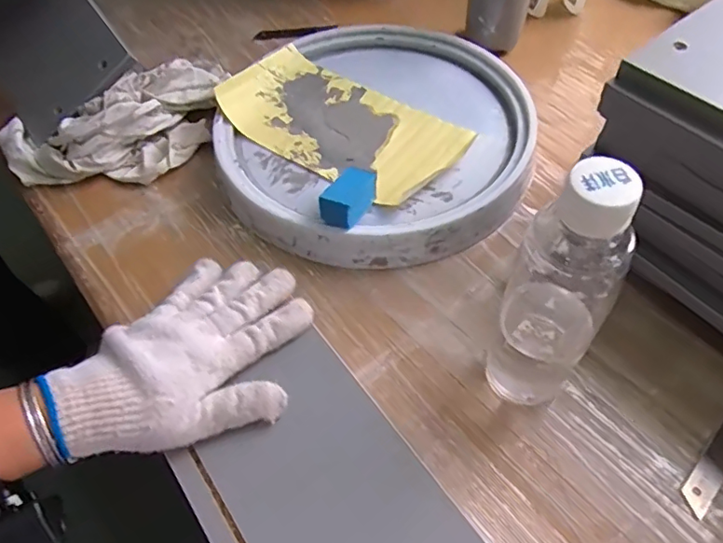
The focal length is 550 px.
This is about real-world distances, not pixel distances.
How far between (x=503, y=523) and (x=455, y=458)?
0.05 meters

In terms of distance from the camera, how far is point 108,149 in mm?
499

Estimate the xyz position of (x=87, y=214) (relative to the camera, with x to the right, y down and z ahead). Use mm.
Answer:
(-252, -53, 510)

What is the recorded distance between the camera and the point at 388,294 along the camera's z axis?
43.5 cm

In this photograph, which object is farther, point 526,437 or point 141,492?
point 141,492

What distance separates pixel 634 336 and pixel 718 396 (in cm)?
6.8

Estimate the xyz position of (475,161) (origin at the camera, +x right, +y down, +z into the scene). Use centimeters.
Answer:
(10.1, -9.7, 49.0)

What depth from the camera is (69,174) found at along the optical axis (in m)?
0.50

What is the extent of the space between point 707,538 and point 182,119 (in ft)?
1.75

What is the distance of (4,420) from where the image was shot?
0.31m

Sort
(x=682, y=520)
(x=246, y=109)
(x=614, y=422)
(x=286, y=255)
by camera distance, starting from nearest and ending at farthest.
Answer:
1. (x=682, y=520)
2. (x=614, y=422)
3. (x=286, y=255)
4. (x=246, y=109)

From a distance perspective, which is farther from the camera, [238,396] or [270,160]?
[270,160]

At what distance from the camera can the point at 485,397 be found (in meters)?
0.38

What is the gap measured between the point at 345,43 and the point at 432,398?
0.41m

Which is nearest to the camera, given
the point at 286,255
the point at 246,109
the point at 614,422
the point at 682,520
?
the point at 682,520

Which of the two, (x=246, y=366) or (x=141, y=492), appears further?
(x=141, y=492)

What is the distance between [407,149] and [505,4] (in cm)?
21.1

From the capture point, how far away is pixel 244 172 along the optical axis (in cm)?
48.1

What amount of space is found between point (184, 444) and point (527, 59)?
60.7cm

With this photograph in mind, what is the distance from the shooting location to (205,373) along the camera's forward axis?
1.155ft

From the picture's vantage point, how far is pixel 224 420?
0.35m

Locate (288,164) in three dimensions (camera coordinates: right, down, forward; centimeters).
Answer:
(-6.5, -9.5, 49.5)

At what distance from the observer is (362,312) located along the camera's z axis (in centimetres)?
42.2
